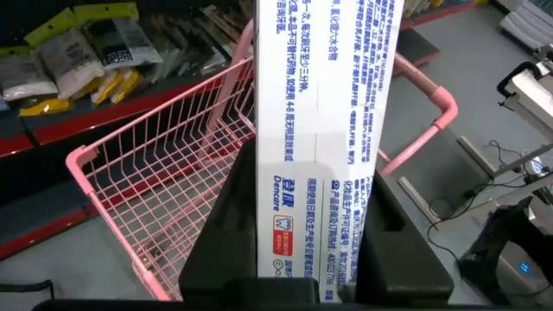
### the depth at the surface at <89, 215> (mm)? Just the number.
1055

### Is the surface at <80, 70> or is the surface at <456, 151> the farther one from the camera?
surface at <456, 151>

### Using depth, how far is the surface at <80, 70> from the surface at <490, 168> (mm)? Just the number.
2121

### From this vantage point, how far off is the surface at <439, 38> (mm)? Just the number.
2514

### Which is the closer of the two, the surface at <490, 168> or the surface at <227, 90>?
surface at <227, 90>

